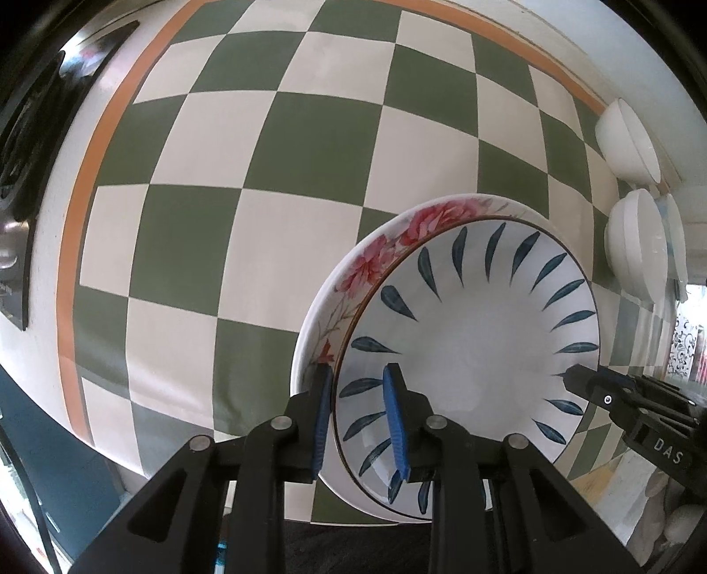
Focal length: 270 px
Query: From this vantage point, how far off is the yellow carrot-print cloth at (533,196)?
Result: No yellow carrot-print cloth visible.
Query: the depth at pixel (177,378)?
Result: 14.4 centimeters.
